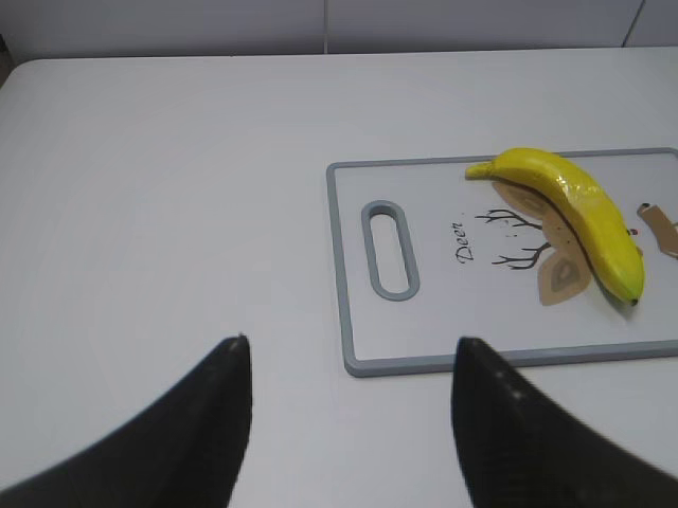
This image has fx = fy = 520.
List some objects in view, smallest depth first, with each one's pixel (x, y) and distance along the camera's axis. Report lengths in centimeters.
white cutting board: [461, 292], 41.3 cm
yellow banana: [594, 218], 43.1 cm

